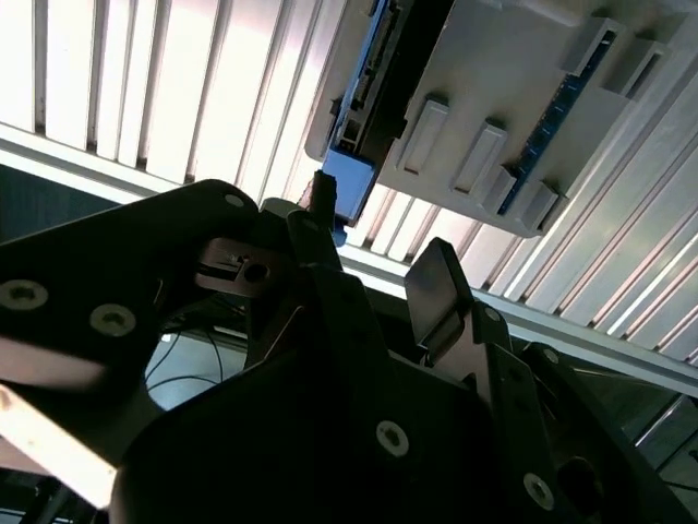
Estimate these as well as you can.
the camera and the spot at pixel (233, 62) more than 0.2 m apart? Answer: Yes.
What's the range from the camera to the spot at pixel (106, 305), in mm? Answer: 67 mm.
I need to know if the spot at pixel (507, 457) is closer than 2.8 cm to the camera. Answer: No.
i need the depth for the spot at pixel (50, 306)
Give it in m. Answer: 0.062 m.
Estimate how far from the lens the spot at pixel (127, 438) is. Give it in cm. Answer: 6.1 cm.
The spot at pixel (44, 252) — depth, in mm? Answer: 70 mm.
